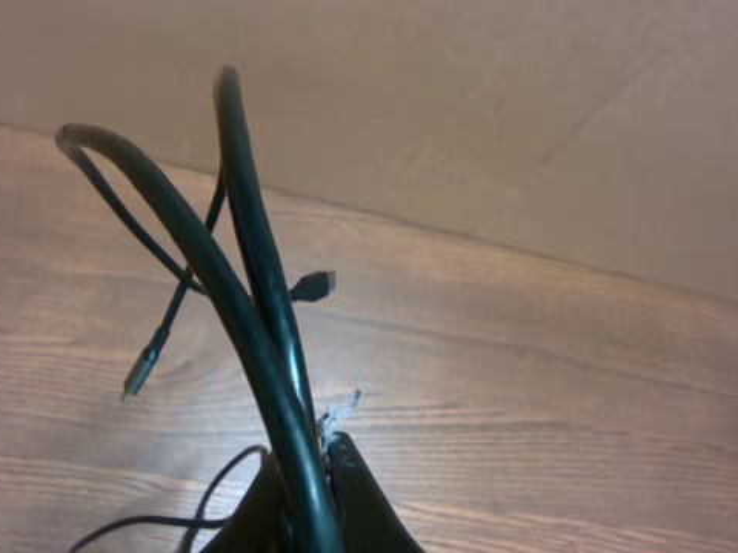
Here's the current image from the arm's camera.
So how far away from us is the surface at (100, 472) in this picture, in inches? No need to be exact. Around 18 inches
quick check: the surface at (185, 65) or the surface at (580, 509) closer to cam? The surface at (185, 65)
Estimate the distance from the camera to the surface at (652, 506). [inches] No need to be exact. Around 27 inches
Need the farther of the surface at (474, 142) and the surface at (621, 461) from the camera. The surface at (621, 461)
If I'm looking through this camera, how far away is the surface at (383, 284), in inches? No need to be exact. Around 27 inches
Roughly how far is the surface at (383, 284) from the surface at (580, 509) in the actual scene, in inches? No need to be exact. Around 15 inches
